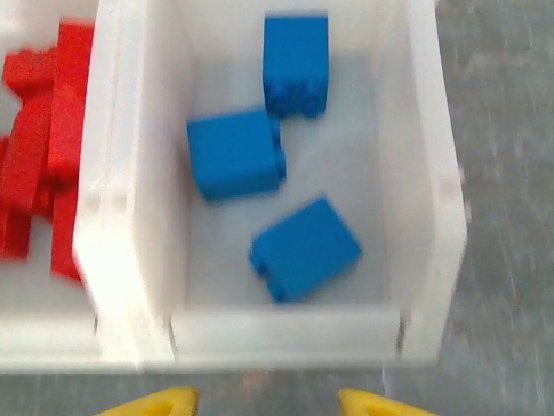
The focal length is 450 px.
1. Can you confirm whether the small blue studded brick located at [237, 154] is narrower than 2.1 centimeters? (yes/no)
No
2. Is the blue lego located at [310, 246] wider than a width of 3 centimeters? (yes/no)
Yes
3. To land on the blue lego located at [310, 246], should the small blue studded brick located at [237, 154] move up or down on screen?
Down
